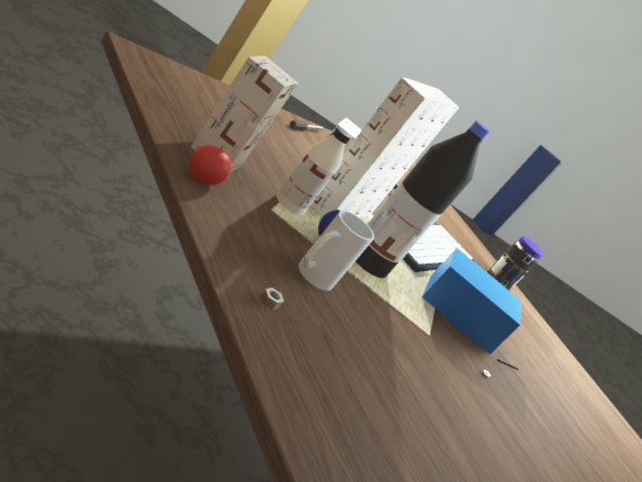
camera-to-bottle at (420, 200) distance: 3.5 feet
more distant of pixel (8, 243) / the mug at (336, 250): Pixel (8, 243)
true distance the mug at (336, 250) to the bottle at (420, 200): 0.6 feet
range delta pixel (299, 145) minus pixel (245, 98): 1.3 feet
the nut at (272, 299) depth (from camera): 2.8 feet
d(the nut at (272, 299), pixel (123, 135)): 5.8 feet
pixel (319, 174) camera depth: 3.6 feet
